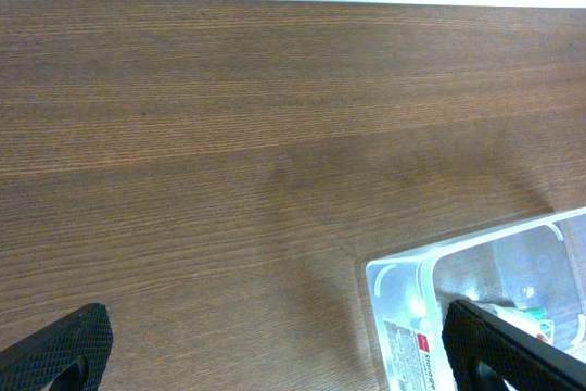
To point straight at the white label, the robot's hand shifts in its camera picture down.
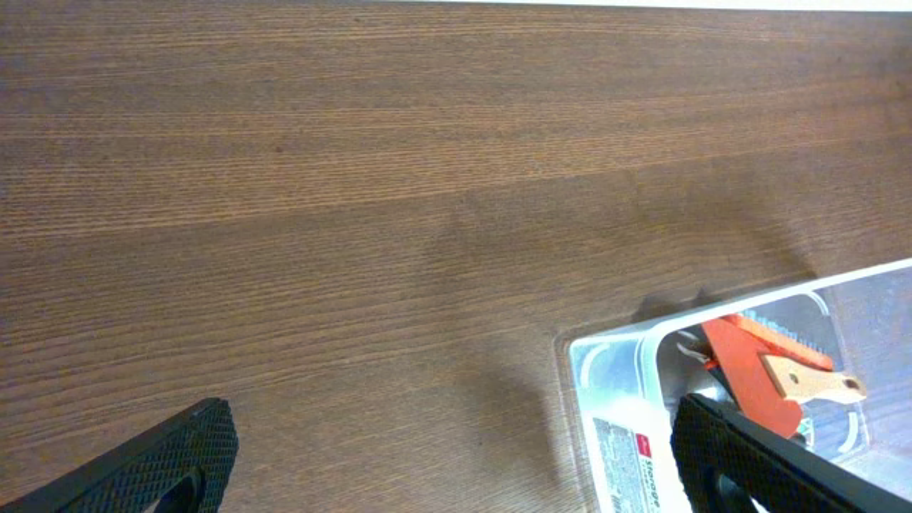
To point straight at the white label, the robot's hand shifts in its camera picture down.
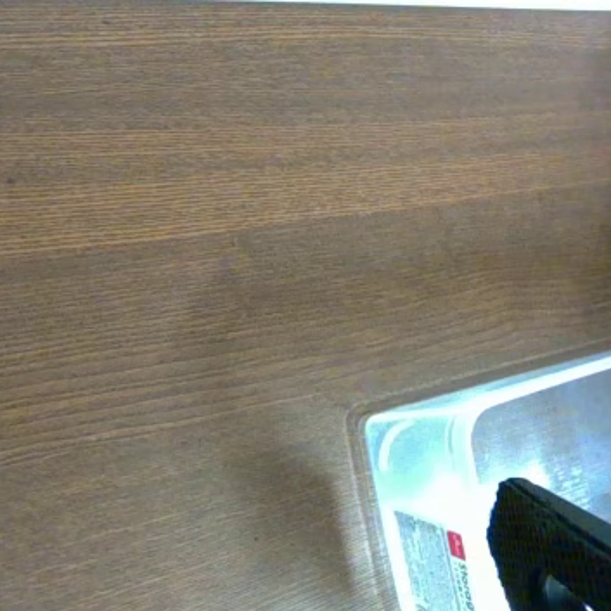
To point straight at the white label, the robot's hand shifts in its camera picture down.
